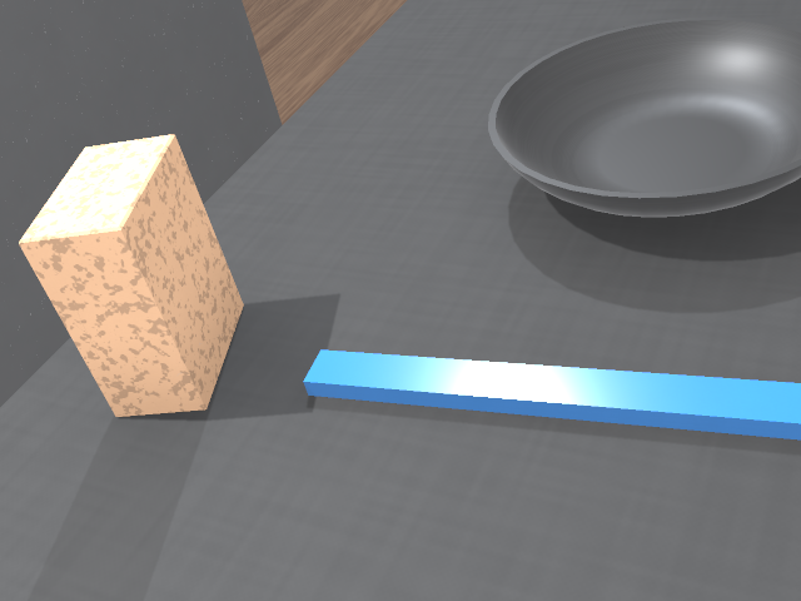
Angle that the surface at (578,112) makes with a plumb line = 57 degrees
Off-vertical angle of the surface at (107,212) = 90 degrees
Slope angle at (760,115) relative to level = 21 degrees
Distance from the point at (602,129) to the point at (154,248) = 203 mm
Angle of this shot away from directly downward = 53 degrees
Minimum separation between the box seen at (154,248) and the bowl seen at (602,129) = 110 mm
